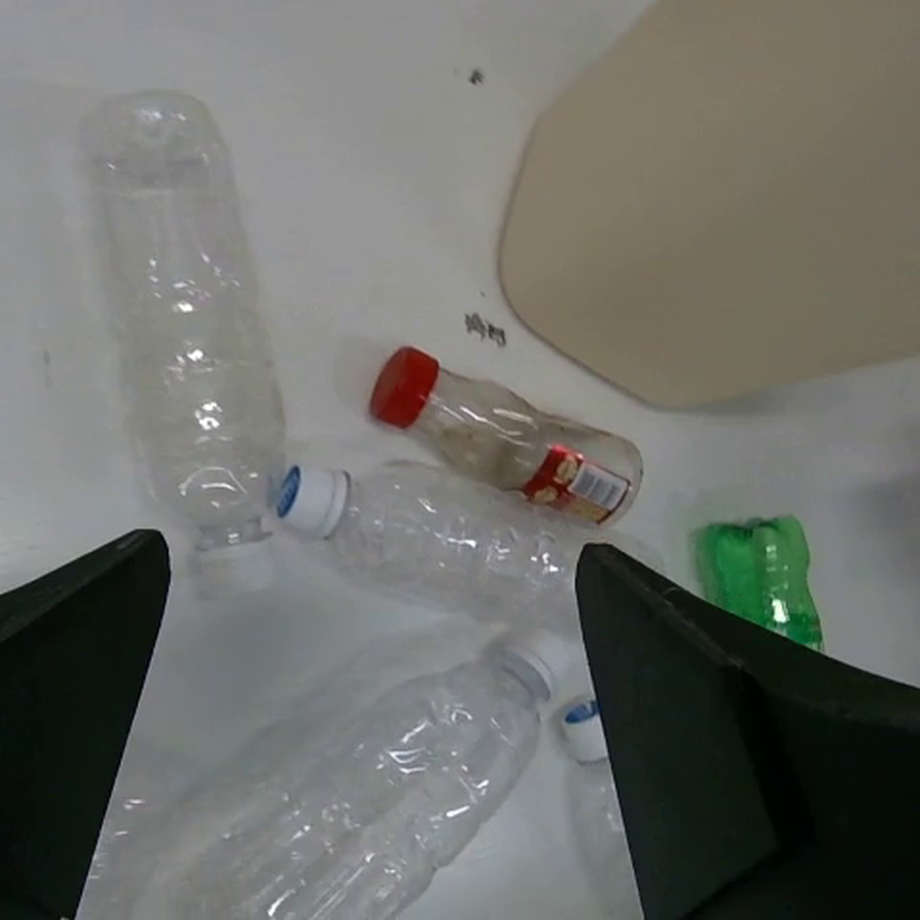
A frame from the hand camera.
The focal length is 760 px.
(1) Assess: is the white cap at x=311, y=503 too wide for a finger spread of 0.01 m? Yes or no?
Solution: yes
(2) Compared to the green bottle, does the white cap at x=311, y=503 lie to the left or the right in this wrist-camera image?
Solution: left
